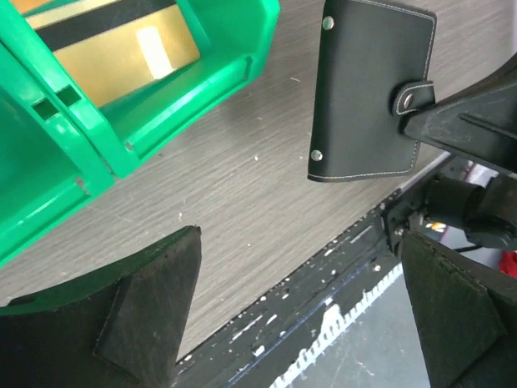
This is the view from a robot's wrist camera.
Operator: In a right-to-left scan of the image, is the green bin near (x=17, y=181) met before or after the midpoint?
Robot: After.
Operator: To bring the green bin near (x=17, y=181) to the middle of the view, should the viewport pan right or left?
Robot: Left.
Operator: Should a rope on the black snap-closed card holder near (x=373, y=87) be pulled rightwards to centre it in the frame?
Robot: No.
